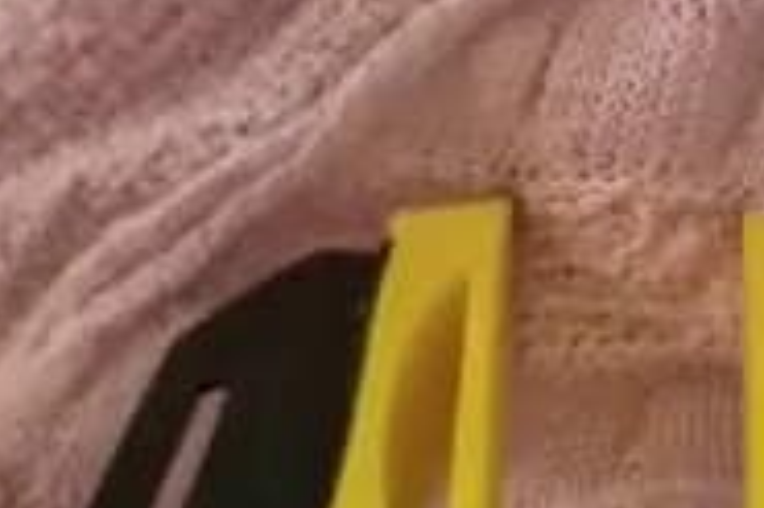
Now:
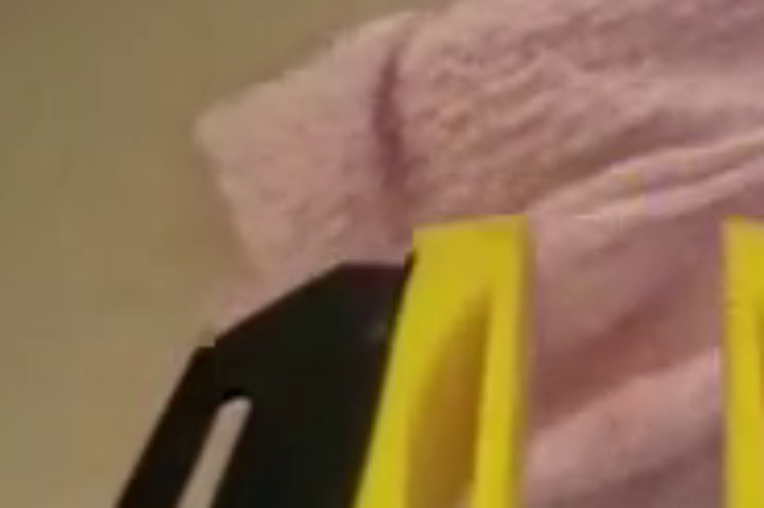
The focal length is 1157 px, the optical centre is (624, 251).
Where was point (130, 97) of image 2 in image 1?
out of view
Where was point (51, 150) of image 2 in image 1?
out of view
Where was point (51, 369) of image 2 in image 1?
out of view
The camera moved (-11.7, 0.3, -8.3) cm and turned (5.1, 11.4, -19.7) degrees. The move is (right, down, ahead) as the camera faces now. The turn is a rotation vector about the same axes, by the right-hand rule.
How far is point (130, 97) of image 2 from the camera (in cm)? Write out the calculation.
In image 1: out of view, so can't triangulate
Estimated depth ≈ 22.9 cm
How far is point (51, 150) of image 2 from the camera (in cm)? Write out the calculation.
In image 1: out of view, so can't triangulate
Estimated depth ≈ 22.4 cm
